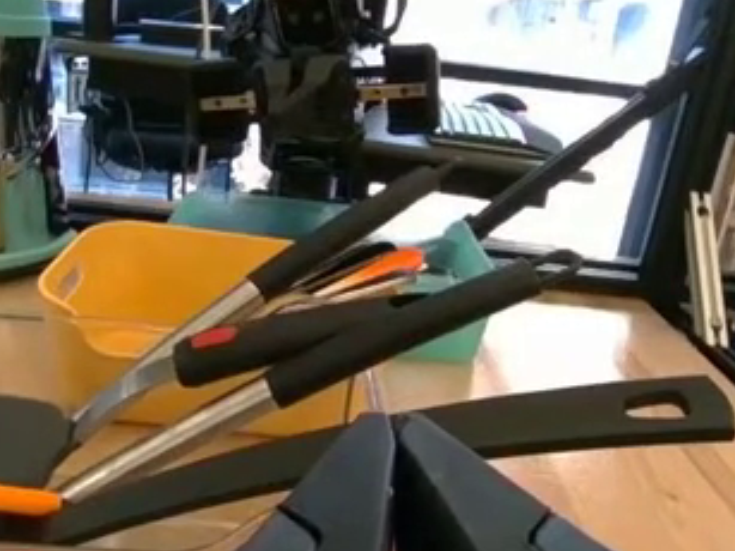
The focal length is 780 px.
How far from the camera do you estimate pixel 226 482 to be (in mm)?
270

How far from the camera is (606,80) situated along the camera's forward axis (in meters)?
3.481

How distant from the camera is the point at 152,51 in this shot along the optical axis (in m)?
1.116

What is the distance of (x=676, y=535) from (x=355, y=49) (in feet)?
1.318

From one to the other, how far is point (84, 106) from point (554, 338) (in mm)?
872

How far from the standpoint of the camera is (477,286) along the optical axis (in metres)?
0.310

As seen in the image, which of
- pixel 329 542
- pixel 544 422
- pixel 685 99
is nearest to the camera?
pixel 329 542

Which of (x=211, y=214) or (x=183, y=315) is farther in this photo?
(x=211, y=214)

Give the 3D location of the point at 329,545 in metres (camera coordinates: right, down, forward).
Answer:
(-0.003, 0.023, 0.066)

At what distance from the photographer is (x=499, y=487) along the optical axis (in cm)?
8.1

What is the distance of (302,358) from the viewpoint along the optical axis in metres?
0.305

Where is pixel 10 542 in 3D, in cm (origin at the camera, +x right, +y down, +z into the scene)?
(-12.8, 9.5, 26.4)

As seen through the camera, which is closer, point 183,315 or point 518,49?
point 183,315

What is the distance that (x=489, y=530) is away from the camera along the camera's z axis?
0.231 feet

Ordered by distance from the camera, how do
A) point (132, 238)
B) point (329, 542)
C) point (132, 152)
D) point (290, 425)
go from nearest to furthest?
point (329, 542) → point (290, 425) → point (132, 238) → point (132, 152)

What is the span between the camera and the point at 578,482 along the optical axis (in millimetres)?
458

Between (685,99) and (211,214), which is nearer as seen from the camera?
(211,214)

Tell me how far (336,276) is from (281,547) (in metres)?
0.324

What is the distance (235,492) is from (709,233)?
24.28 inches

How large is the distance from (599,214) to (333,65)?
575mm

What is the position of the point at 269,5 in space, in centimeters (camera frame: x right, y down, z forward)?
(-7.5, -20.2, 58.8)

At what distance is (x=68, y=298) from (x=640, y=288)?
57.1 cm

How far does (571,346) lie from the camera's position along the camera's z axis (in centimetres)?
66.7
